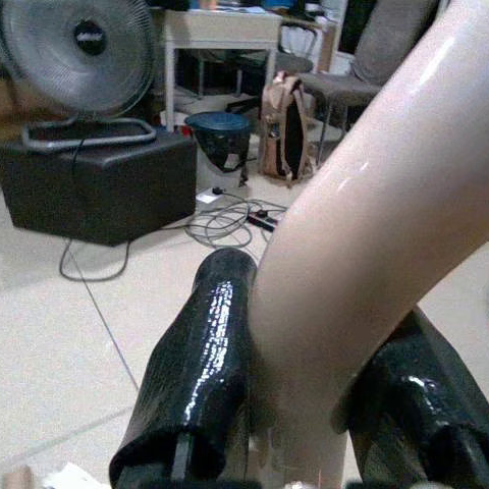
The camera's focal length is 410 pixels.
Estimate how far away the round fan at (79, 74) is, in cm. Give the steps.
True size ≈ 35.1 cm
Endpoints: (13, 75), (151, 74)
Apparent size = √((151 − 13)² + (75 − 74)²) = 138 px
Distance from the camera = focal length × true size / apparent size = 410 × 35.1 / 138 = 104.3 cm
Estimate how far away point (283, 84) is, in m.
1.56
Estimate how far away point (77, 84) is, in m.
1.08
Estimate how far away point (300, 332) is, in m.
0.06
